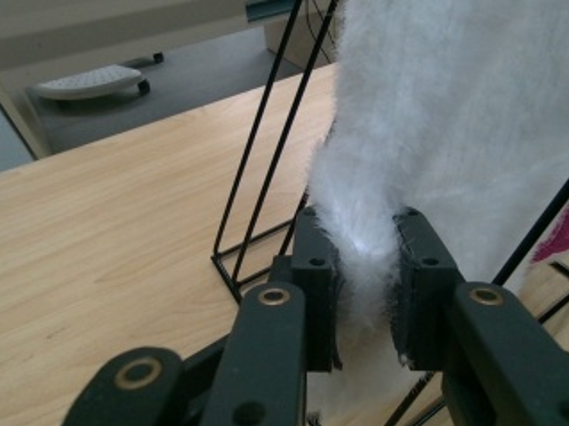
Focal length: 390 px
closest to lens, the surface at (181, 221) or the surface at (122, 95): surface at (181, 221)
farther from lens, the surface at (455, 359) or the surface at (57, 191): surface at (57, 191)
the surface at (143, 97) or the surface at (255, 409) nearer camera: surface at (255, 409)
measured distance the surface at (181, 221) to the surface at (122, 95) (inches): 66.4
sensor-to-surface at (56, 72) distance (inches): 46.5
